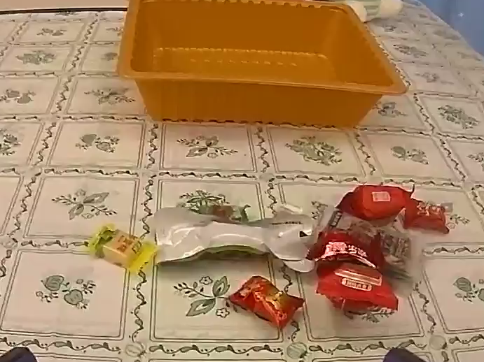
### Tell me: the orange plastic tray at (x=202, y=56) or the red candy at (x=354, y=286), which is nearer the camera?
red candy

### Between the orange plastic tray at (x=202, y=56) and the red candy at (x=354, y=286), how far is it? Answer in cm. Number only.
39.0

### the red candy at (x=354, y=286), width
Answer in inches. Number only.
1.2

